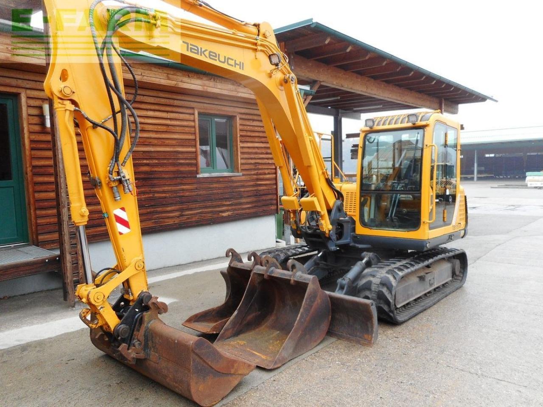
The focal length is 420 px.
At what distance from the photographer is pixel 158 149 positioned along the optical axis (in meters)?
7.36

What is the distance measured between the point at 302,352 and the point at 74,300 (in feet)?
10.6

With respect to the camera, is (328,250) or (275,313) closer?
(275,313)

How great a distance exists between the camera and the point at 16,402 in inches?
127

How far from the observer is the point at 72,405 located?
3170 mm

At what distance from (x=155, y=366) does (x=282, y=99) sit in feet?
9.67

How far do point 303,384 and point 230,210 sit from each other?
18.0 ft

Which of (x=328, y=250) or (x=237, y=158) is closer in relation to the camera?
(x=328, y=250)

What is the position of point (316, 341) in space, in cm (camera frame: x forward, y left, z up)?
(403, -44, -133)

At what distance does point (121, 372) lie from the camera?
11.9 ft

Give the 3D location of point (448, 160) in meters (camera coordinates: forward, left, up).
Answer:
(5.82, -2.47, 0.59)

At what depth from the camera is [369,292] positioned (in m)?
4.50

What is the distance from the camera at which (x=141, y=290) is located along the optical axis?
3348mm

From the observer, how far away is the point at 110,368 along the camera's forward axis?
3.72 metres

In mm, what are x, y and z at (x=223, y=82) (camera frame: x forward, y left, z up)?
(7961, 911, 2319)

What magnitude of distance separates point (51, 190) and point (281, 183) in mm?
6846

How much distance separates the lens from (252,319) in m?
4.32

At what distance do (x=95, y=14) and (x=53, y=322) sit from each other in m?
3.55

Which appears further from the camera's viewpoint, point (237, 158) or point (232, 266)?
point (237, 158)

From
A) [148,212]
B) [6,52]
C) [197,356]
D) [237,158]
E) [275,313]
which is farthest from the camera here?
[237,158]

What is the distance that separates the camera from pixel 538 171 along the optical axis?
36219mm

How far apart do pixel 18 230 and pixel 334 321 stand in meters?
4.73

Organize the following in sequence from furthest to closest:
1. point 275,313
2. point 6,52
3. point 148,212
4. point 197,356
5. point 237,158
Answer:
point 237,158 → point 148,212 → point 6,52 → point 275,313 → point 197,356
